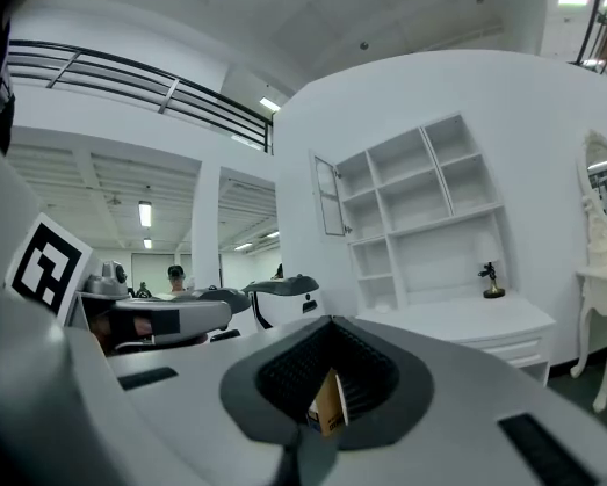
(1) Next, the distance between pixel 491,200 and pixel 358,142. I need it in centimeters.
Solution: 122.1
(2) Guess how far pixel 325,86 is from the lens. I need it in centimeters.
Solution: 182.3
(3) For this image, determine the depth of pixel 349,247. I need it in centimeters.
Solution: 121.5
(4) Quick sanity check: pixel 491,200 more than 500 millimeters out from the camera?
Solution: yes
